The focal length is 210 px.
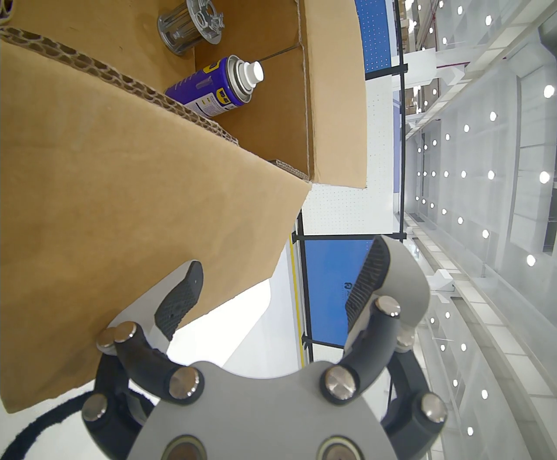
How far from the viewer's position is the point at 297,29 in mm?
215

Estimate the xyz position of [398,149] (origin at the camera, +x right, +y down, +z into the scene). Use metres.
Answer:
(1.272, -0.817, 1.915)

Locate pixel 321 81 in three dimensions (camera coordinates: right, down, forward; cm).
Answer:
(6.6, -18.1, 23.5)

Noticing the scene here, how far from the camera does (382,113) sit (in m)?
1.881

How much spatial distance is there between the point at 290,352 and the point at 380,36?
3.407m

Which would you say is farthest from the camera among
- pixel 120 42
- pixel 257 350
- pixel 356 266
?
pixel 356 266

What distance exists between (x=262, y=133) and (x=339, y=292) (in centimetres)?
257.5

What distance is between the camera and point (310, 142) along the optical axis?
0.752ft

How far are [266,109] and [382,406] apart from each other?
3.633 metres

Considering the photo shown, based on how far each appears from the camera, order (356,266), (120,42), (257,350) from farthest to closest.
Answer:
(356,266), (257,350), (120,42)

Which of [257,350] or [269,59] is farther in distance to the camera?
[257,350]

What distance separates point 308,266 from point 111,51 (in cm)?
259.7

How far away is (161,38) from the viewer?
0.751ft

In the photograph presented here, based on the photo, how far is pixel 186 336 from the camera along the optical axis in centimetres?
28.8

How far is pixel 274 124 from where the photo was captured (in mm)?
241

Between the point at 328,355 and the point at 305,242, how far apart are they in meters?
1.558

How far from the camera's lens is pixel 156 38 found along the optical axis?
225mm

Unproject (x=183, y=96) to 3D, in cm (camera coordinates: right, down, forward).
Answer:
(-9.1, -15.3, 22.5)

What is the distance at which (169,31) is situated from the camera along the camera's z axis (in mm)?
221

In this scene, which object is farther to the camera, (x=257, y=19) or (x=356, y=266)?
(x=356, y=266)

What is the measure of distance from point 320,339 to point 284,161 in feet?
9.994

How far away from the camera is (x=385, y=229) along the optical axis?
214.4cm

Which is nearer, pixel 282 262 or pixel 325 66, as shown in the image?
pixel 325 66
